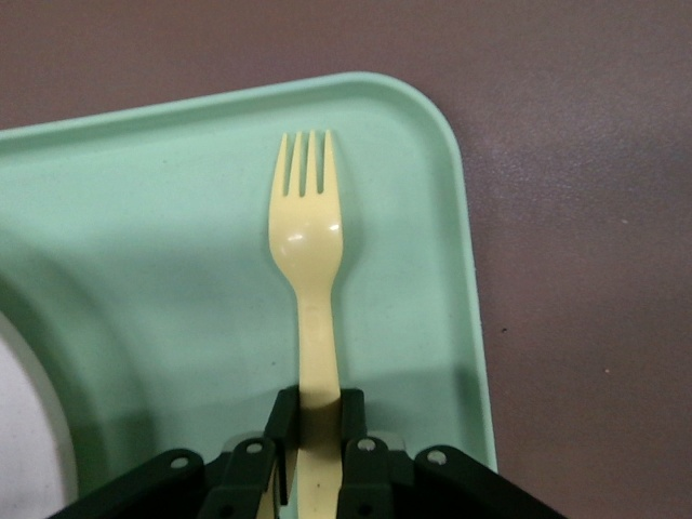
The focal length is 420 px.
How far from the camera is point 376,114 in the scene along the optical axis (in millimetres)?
141

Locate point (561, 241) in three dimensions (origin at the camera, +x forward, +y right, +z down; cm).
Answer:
(14.8, 7.6, -0.7)

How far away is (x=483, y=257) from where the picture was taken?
0.150m

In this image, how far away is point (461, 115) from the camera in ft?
0.479

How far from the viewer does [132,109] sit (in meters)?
0.139

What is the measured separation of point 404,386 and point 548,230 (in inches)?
2.98

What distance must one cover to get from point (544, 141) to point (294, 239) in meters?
0.093

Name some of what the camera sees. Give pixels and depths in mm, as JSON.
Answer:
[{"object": "fork", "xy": [307, 271], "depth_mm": 142}]

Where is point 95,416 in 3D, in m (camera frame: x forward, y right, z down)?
(0.158, -0.097, 0.060)

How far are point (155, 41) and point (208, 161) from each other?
0.049 m

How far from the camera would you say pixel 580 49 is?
0.466ft

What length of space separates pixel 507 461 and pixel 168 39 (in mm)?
198

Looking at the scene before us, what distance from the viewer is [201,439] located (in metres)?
0.157

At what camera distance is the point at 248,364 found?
0.154 metres

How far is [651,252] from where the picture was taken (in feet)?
0.481
